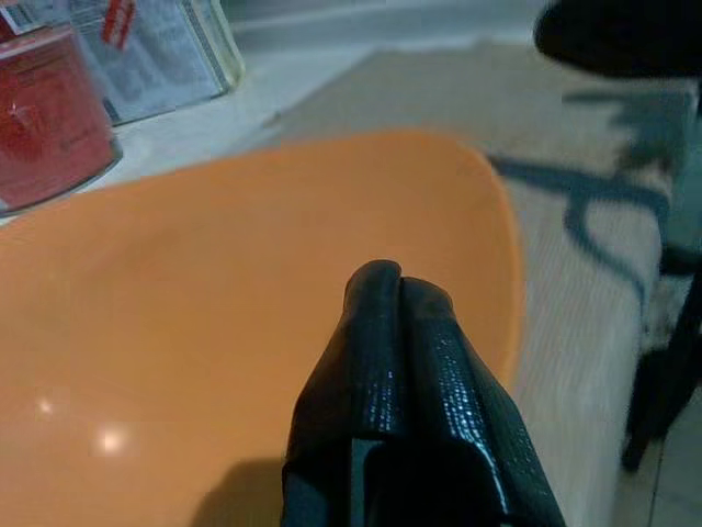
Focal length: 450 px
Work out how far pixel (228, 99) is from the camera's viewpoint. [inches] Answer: 15.1
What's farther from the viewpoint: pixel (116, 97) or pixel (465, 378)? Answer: pixel (116, 97)
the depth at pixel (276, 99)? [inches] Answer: 13.8
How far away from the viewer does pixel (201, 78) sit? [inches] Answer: 15.0
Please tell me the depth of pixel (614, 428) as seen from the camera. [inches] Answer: 4.1
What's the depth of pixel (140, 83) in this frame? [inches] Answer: 14.8
